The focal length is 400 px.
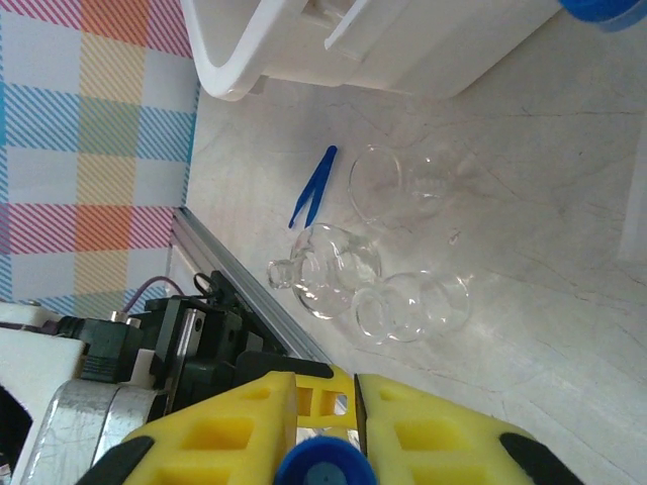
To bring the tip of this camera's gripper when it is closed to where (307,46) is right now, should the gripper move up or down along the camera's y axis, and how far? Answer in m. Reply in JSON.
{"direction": "up", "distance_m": 0.118}

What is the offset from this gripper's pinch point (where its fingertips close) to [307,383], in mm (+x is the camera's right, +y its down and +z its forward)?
(-6, 21, 66)

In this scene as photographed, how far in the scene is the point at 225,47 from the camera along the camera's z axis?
0.19m

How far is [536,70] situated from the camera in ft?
0.77

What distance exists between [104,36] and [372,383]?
669mm

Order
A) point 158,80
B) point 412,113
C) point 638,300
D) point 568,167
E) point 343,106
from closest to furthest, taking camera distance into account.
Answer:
point 638,300 → point 568,167 → point 412,113 → point 343,106 → point 158,80

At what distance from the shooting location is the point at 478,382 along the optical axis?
0.884 ft

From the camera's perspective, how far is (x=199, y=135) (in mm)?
639

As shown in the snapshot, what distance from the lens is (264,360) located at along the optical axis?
0.530 feet

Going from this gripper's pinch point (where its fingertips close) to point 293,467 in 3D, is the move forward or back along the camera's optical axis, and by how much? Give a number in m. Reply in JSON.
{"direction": "back", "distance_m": 0.034}

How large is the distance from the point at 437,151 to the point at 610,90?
10.7 cm

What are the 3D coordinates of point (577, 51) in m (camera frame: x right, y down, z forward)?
(0.142, -0.106, 0.216)

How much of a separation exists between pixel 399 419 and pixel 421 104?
0.902 ft

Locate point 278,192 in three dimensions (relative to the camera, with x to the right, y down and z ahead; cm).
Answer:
(-4.6, -5.9, 45.9)

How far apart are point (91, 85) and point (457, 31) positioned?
57.4cm

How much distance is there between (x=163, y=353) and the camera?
16.1cm

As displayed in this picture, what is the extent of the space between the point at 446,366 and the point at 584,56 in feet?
0.70

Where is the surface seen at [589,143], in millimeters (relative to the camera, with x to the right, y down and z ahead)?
(147, -54, 213)

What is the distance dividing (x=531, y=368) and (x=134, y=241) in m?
0.68

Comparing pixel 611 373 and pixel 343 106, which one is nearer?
pixel 611 373

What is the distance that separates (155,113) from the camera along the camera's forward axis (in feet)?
2.14

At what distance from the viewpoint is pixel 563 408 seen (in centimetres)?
22.8

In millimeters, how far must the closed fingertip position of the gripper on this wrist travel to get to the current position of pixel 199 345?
103

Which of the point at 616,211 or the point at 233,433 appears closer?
the point at 233,433

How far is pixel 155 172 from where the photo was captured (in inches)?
27.43

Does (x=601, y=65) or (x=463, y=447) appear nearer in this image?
(x=463, y=447)

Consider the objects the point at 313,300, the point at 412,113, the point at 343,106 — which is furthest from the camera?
the point at 313,300
